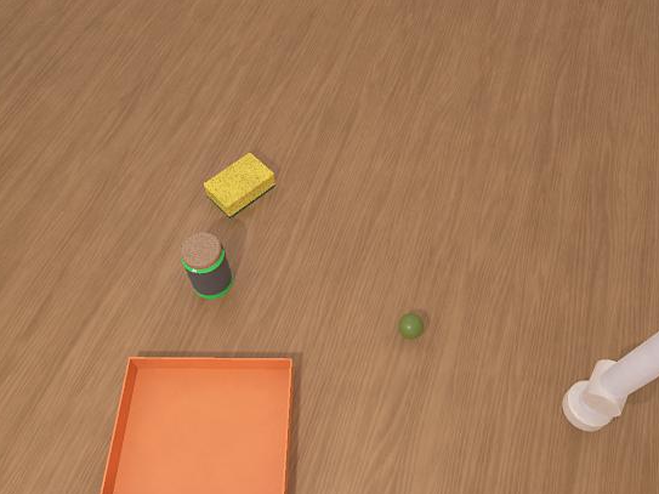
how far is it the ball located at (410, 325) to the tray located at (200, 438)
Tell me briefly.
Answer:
Best guess: 0.366 m.
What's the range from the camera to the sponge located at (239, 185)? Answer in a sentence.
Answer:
That's 1.139 m.
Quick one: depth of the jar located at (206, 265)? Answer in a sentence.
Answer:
The depth is 0.968 m.
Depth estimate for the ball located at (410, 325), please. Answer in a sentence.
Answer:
It's roughly 0.986 m from the lens.
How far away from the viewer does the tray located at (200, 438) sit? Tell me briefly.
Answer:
About 0.941 m from the camera.
